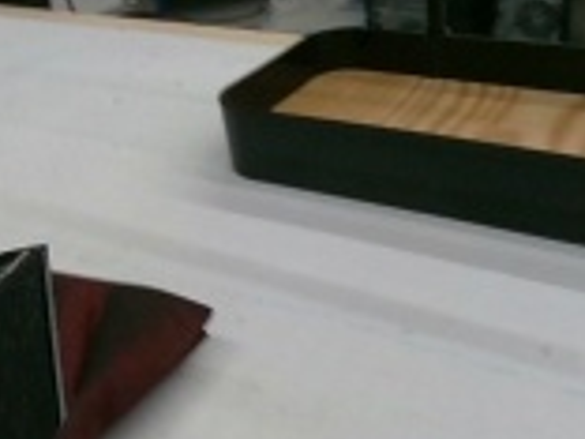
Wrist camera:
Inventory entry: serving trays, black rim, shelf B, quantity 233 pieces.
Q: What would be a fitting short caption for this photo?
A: Tray and folded cloth-like item on a white table
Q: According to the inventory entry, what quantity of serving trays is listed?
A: The entry lists 233 pieces.
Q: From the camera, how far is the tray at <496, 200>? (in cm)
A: 26.9
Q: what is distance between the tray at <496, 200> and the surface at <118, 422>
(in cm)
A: 13.9
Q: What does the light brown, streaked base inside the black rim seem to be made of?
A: It seems to be made of wood or a wood-look material.
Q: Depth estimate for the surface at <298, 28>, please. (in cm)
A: 244.6
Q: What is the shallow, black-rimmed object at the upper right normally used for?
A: It is normally used for holding or carrying things.
